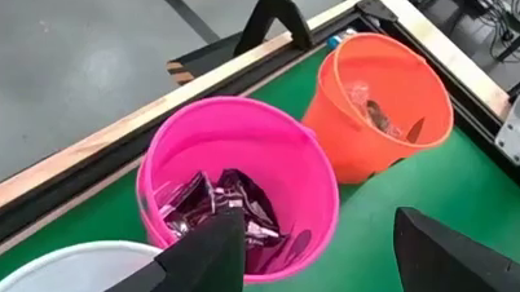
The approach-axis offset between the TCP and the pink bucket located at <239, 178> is twenty-seven centimetres.
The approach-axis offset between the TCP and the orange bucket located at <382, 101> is forty-one centimetres.
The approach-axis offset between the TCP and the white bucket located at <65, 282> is ten centimetres.
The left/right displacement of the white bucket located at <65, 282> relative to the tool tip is fourteen centimetres left.
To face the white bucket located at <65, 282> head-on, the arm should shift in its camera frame down.
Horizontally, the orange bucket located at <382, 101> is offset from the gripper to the right.
